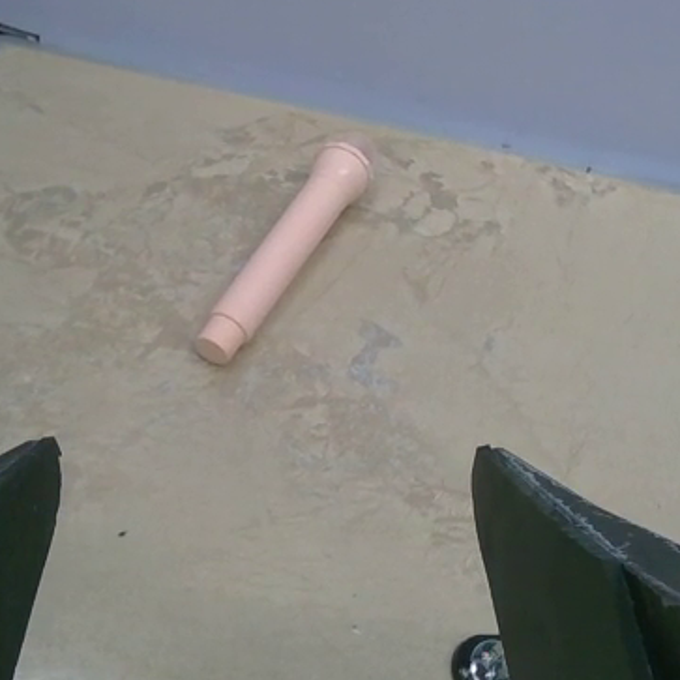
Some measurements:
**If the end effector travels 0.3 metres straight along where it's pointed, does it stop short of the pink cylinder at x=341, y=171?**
Yes.

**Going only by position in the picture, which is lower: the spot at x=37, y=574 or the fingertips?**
The spot at x=37, y=574.

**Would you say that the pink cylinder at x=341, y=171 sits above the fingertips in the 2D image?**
Yes.

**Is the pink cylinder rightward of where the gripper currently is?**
Yes.

